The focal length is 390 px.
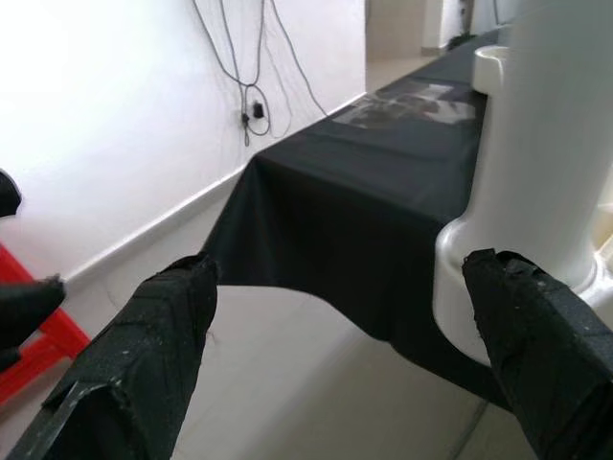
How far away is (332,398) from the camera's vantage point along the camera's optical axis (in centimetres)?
81.0

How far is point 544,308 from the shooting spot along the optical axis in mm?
71

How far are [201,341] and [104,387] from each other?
0.031 m

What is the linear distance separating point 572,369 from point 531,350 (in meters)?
0.010

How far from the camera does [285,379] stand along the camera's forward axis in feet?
2.757

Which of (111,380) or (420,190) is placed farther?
(420,190)

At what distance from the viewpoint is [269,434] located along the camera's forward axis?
77.9cm

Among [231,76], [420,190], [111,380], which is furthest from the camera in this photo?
[231,76]

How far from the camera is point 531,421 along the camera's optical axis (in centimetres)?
7.4

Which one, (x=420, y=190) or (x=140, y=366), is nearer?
(x=140, y=366)

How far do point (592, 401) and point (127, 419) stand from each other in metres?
0.072

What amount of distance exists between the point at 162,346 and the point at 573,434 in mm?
72

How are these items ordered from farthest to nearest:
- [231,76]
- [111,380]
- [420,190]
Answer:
[231,76] → [420,190] → [111,380]

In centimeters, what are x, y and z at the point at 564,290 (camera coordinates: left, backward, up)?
(-4.9, -7.4, -1.2)

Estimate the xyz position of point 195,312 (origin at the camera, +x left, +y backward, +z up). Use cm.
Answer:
(2.5, -8.5, -1.9)

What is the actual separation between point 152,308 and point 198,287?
1.6cm

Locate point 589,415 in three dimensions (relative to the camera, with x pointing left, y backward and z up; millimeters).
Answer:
(-44, -61, -30)

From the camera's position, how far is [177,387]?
7.4 cm

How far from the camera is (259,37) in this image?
147.4cm

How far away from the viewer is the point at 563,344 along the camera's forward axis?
6.6 cm

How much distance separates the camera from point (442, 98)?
542mm
